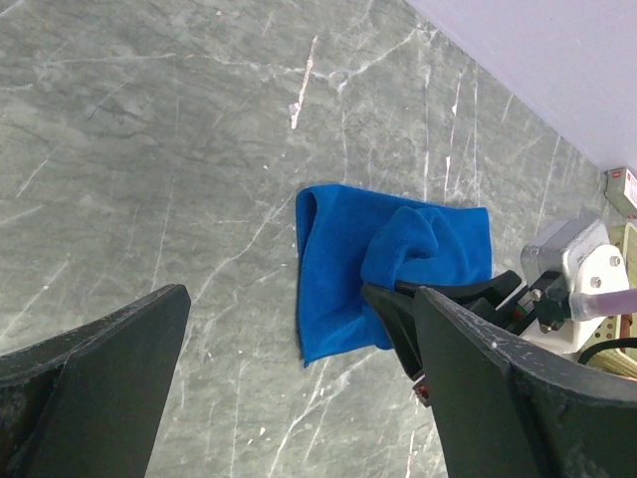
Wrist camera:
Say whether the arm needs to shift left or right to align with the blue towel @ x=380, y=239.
Right
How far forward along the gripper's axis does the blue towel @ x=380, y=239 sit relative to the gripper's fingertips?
About 17.2 cm
